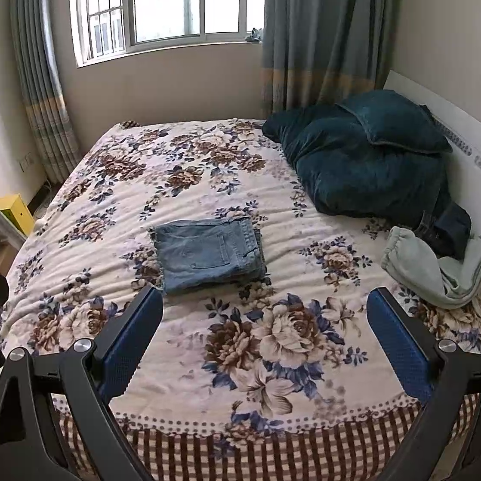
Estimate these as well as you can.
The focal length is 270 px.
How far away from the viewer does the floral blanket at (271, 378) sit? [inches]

21 inches

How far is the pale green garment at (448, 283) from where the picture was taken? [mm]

661 millimeters

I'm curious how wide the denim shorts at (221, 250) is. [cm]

29 centimeters

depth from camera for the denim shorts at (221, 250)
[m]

0.75 meters

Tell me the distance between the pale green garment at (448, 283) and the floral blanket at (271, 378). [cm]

60 centimeters

